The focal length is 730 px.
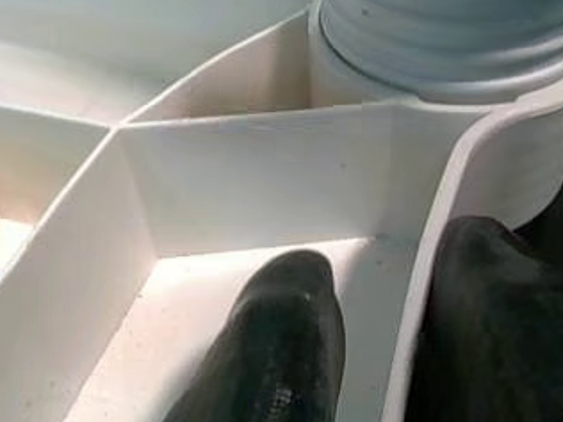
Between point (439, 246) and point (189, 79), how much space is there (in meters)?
0.066

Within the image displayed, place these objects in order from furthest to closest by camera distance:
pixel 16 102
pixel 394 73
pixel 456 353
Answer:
pixel 16 102
pixel 394 73
pixel 456 353

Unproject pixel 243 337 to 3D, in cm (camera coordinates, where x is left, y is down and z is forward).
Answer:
(0.4, 1.3, 7.3)

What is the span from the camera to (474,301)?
0.076 metres

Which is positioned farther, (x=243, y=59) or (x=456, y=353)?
(x=243, y=59)

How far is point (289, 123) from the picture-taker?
12.2 centimetres

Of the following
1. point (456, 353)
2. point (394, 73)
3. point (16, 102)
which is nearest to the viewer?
point (456, 353)

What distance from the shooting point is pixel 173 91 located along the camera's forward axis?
13.3 cm

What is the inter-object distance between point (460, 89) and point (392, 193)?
27 mm

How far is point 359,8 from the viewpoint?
105 mm

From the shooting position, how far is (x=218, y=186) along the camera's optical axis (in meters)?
0.131

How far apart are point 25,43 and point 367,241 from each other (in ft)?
0.375

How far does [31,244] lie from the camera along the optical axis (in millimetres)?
108

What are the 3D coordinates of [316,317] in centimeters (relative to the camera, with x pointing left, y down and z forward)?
(-0.4, 1.1, 7.6)

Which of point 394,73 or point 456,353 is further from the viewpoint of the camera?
point 394,73

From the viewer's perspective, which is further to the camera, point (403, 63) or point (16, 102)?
point (16, 102)

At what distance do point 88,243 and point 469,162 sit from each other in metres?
0.063

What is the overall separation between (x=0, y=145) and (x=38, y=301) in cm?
4.3

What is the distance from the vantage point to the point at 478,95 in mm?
105

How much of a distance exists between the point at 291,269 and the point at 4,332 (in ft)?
0.141

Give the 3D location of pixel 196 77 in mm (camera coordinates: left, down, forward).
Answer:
(16, -25, 137)

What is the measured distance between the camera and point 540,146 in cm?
12.1

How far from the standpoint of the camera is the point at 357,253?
0.130 m
